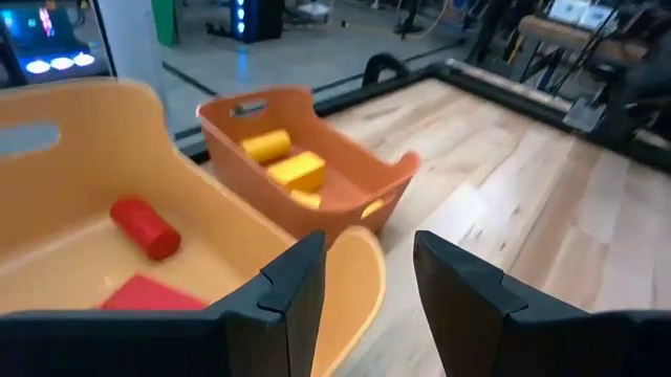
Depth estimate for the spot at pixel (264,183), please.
0.273 metres.

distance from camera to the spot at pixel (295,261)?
0.083 metres.

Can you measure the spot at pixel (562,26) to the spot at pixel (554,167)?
1.778 metres.

